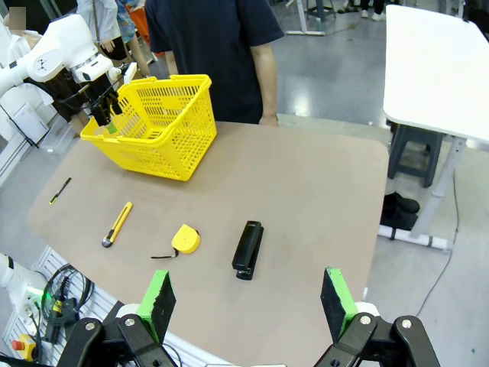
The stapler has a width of 4.2 cm.
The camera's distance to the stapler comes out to 52.7 cm.
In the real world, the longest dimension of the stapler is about 12.1 cm.
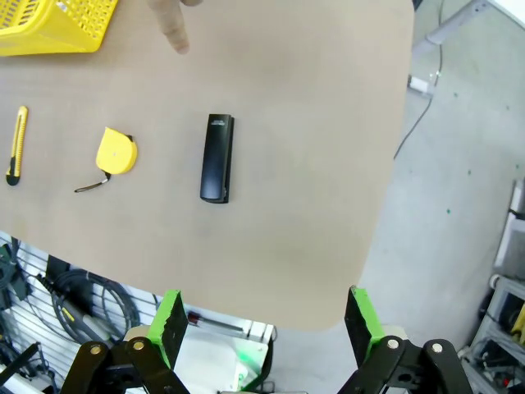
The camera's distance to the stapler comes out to 36.2 cm.
